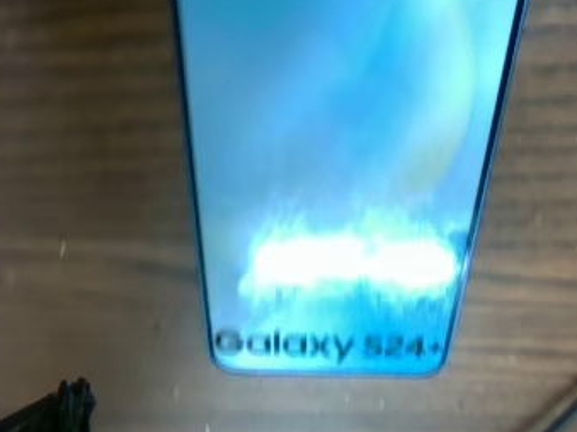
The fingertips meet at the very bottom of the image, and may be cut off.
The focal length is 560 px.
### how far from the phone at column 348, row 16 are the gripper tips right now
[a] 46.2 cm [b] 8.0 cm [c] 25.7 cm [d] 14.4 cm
[b] 8.0 cm

